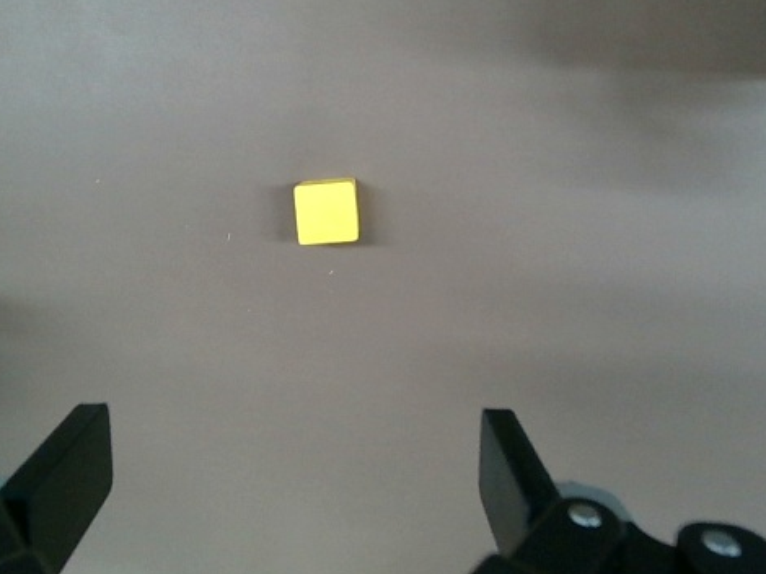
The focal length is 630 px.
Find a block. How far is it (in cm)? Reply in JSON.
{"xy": [325, 214], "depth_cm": 51.9}
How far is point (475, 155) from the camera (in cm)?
55.5
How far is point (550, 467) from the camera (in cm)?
58.4
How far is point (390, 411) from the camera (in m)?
0.586
